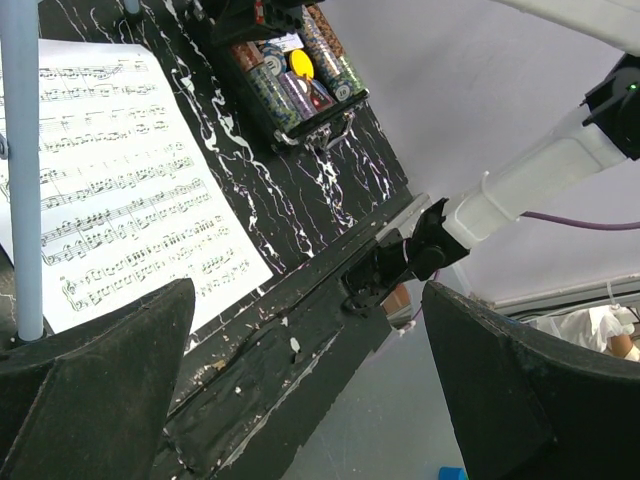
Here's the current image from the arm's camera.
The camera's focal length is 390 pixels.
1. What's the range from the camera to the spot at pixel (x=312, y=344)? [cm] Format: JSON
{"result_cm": 46.9}
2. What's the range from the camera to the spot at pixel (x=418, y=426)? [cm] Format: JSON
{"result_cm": 56.7}
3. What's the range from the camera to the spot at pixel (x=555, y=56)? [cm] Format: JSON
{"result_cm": 60.9}
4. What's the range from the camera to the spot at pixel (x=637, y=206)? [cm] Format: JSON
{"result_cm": 63.7}
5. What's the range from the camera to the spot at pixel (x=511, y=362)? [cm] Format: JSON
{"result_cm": 8.4}
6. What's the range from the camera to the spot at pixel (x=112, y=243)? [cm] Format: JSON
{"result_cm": 33.4}
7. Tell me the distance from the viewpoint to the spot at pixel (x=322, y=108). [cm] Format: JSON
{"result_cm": 55.9}
